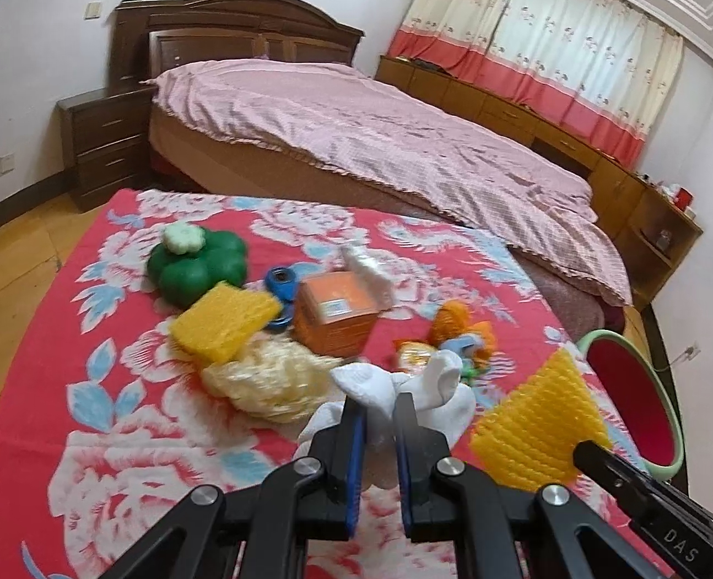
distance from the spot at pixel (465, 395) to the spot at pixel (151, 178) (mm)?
approximately 1746 mm
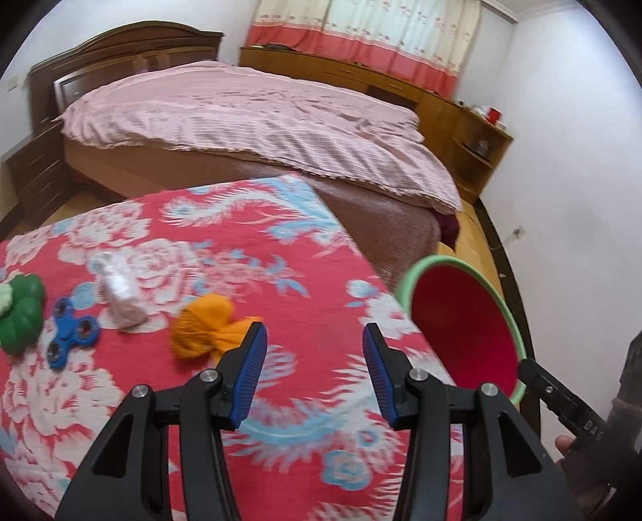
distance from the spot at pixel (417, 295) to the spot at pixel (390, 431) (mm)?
approximately 232 mm
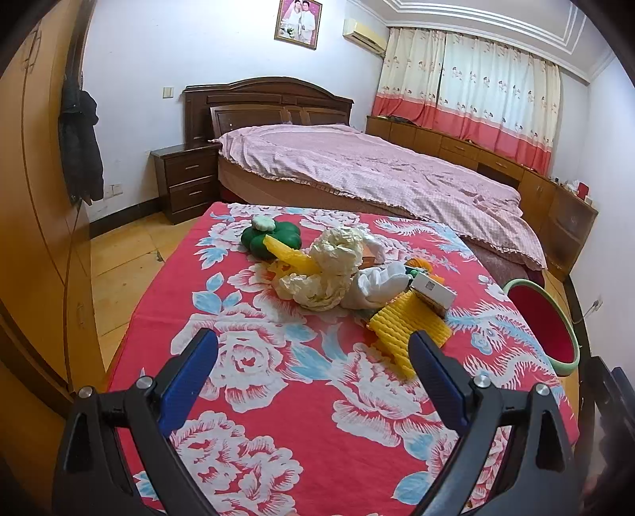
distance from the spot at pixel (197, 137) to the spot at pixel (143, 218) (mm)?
approximately 768 mm
